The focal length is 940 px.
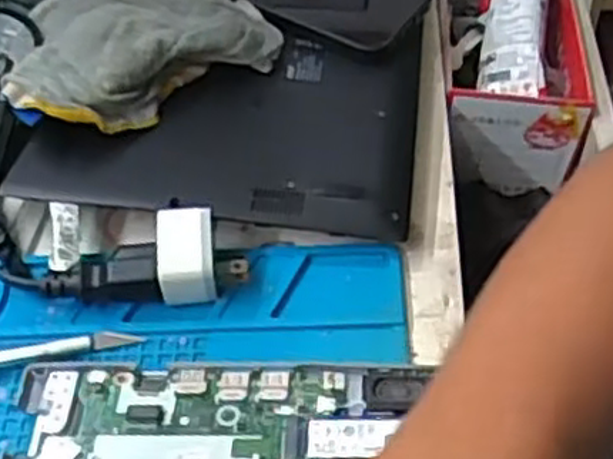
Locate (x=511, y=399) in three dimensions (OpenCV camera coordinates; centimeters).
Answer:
(6.5, 5.4, 29.4)

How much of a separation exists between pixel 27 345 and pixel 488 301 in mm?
226

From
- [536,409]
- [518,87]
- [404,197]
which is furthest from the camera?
[518,87]

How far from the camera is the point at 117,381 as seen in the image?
1.411 feet

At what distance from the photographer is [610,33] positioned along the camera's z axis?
134.0 cm

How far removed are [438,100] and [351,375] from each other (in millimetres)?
202

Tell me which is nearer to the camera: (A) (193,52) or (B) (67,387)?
(B) (67,387)

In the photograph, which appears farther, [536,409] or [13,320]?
[13,320]

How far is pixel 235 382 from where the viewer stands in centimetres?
42.2

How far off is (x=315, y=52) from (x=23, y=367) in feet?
0.784

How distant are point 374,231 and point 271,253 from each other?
0.179 ft

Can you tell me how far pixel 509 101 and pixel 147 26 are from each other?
0.717 feet

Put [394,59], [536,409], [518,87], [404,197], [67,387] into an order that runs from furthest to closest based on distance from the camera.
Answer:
[518,87] → [394,59] → [404,197] → [67,387] → [536,409]

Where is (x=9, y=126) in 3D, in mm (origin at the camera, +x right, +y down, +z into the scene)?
(-151, -53, 484)

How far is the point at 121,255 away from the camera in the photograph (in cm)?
45.4

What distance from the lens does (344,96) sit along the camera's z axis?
522mm

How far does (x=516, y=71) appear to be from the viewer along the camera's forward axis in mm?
593

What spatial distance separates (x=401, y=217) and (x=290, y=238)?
0.059 meters

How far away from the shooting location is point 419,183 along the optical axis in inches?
20.14

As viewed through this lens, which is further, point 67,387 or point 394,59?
point 394,59

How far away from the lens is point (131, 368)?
435mm

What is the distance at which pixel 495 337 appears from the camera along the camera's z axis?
322mm

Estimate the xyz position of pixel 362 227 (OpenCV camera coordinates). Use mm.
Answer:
(28, -1, 467)
